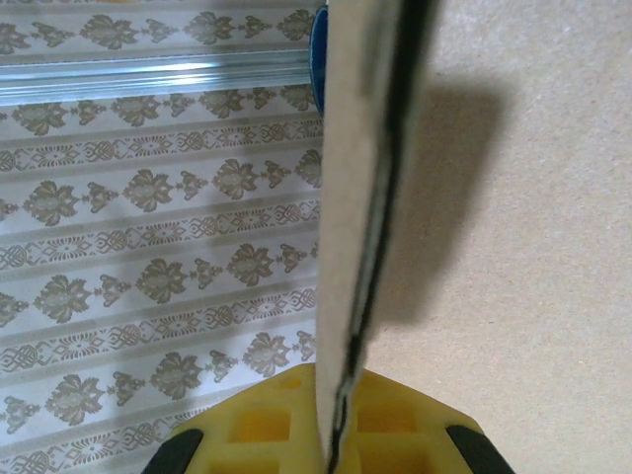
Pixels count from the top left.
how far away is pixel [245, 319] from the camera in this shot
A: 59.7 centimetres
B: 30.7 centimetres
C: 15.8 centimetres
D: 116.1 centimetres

A: 59.7 centimetres

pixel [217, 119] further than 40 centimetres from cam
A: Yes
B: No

A: Yes

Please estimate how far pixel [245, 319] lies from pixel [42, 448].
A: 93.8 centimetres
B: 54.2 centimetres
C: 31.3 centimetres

C: 31.3 centimetres

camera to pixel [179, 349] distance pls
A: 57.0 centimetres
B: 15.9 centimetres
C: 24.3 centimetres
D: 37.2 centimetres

A: 57.0 centimetres

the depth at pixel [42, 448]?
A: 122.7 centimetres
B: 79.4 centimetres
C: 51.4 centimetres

C: 51.4 centimetres

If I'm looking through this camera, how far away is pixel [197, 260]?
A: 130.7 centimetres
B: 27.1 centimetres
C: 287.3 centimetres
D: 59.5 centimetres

D: 59.5 centimetres

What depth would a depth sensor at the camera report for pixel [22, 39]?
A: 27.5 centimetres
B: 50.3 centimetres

B: 50.3 centimetres

